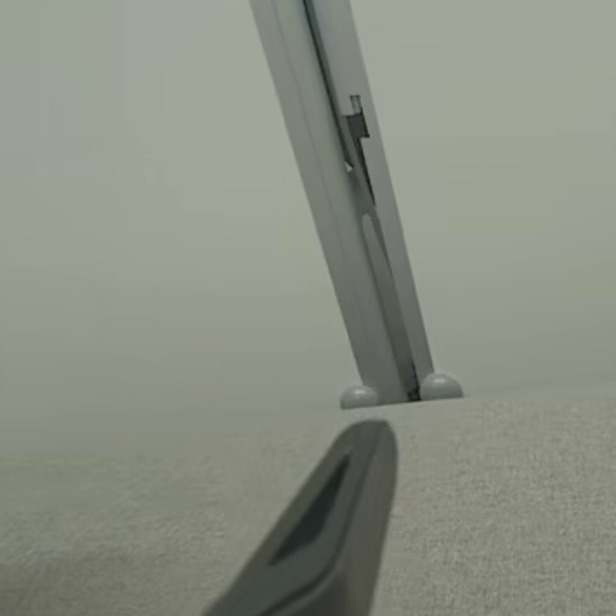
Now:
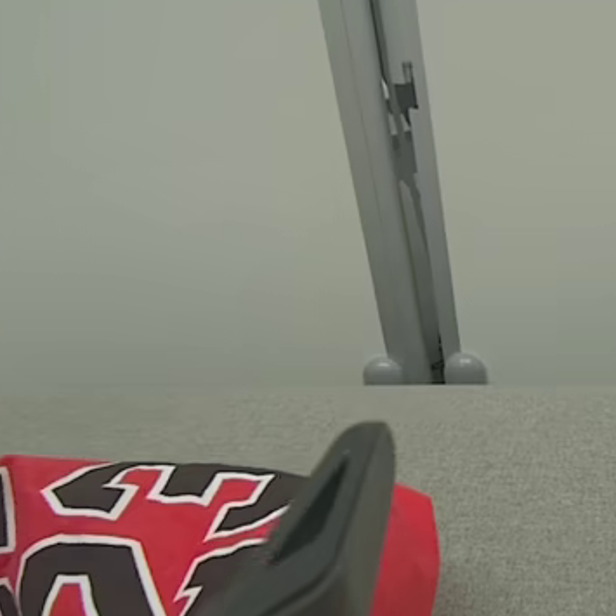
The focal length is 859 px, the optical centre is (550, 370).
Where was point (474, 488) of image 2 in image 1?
[448, 495]
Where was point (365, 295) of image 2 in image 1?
[334, 325]
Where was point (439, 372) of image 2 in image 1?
[415, 392]
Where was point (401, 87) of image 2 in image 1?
[351, 118]
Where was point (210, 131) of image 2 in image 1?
[167, 177]
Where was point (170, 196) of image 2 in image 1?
[133, 245]
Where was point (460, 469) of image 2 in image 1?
[433, 478]
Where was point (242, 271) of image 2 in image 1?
[210, 313]
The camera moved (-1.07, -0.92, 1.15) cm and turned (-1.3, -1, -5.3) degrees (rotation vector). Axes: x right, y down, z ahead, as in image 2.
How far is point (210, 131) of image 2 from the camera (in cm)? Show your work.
Match in image 1: (167, 177)
Lens distortion: small
Without the rotation = (167, 177) rotated by (1.3, 1, 5.3) degrees = (203, 124)
Disparity in x = 203 - 210 = -7 px, too small to triangulate
Depth ≈ 71.7 cm
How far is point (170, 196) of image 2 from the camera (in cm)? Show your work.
Match in image 1: (133, 245)
Lens distortion: small
Without the rotation = (133, 245) rotated by (1.3, 1, 5.3) degrees = (164, 189)
Disparity in y = 189 - 196 = -7 px, too small to triangulate
Depth ≈ 75.1 cm
